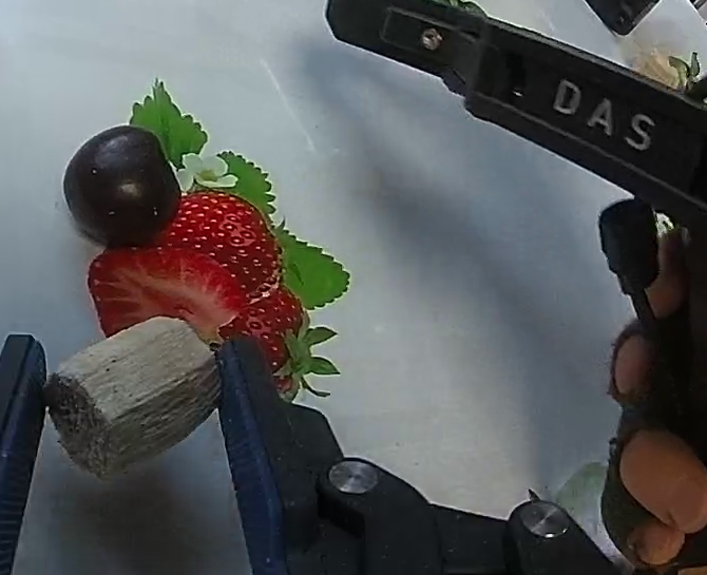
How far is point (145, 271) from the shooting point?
0.154 metres

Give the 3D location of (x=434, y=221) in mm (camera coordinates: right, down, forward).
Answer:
(28, -22, 224)

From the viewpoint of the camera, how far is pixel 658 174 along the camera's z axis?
10.7 cm

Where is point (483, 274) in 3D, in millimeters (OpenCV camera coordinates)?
(47, -3, 228)

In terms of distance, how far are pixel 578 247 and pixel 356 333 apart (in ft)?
0.446

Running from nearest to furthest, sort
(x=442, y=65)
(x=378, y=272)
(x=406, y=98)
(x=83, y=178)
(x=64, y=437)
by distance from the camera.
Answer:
(x=64, y=437), (x=83, y=178), (x=442, y=65), (x=378, y=272), (x=406, y=98)

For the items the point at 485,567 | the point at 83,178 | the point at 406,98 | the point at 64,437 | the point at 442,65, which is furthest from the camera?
the point at 406,98

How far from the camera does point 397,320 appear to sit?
0.196 m

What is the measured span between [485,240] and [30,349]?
0.565ft

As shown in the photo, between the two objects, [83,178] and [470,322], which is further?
[470,322]

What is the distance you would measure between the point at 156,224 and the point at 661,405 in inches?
5.42

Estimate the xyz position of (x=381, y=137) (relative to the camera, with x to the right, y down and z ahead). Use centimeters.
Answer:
(1.1, -5.2, 22.6)

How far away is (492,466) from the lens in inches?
7.74

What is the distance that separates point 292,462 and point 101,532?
2.48 inches

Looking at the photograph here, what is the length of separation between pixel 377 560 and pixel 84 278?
104 mm

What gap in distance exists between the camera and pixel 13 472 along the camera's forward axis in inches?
3.15

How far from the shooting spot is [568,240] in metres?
0.271

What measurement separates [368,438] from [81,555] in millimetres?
81

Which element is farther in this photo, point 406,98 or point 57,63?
point 406,98

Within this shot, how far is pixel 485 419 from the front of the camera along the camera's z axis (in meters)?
0.202

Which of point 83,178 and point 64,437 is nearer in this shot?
point 64,437

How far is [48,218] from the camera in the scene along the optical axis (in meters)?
0.144

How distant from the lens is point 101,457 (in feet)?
0.346
